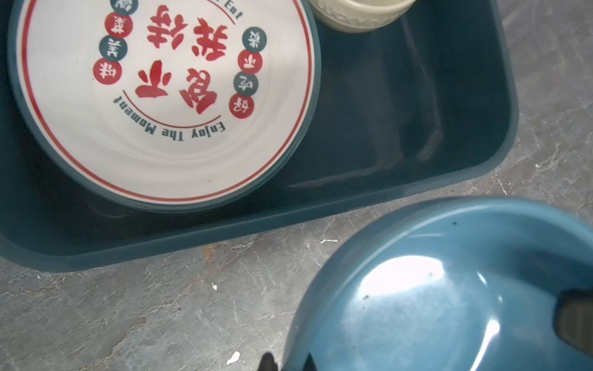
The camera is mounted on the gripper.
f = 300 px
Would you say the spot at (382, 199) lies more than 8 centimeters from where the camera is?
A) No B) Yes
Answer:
B) Yes
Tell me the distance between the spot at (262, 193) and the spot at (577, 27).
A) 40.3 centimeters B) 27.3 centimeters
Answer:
A) 40.3 centimeters
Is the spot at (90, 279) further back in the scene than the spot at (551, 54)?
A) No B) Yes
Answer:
A) No
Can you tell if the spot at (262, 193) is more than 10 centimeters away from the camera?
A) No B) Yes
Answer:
B) Yes
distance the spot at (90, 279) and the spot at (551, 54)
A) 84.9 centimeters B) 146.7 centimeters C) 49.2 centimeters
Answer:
C) 49.2 centimeters
